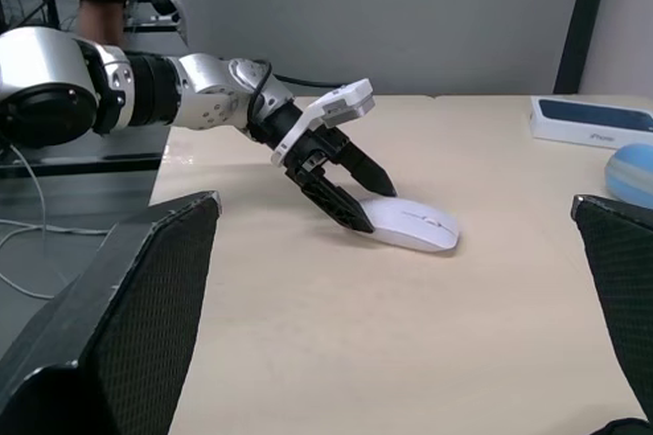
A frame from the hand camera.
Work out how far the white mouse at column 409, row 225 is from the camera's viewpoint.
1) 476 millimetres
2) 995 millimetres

1

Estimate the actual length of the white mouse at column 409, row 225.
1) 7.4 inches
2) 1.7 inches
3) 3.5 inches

3

